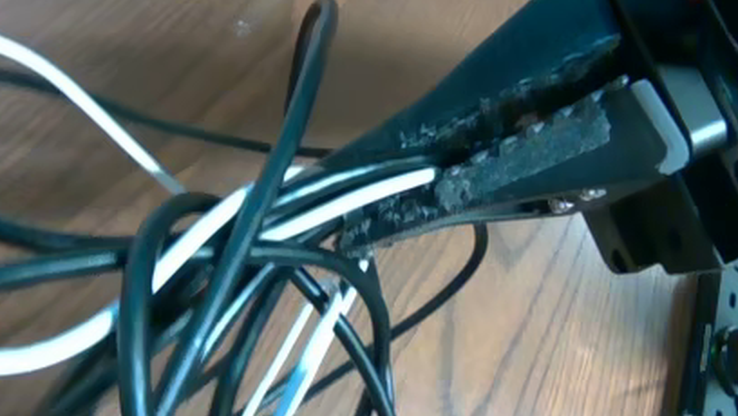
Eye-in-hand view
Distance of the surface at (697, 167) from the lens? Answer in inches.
approx. 5 in
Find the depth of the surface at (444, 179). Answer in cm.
approx. 13 cm
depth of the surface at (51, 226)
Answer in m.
approx. 0.32 m
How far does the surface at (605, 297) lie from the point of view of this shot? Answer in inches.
approx. 18 in
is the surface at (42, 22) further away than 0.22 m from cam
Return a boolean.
true
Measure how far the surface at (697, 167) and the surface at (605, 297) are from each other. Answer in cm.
approx. 35 cm
